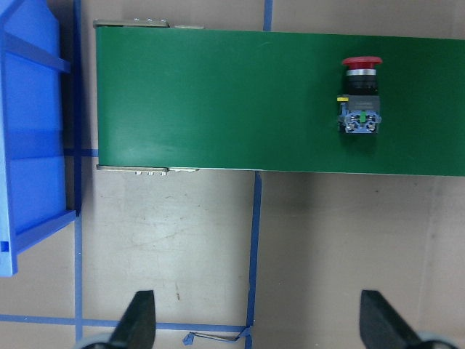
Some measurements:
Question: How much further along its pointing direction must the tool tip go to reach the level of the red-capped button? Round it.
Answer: about 0.21 meters

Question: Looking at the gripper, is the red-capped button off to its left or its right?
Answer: right

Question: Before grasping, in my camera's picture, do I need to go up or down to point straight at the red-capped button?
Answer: up

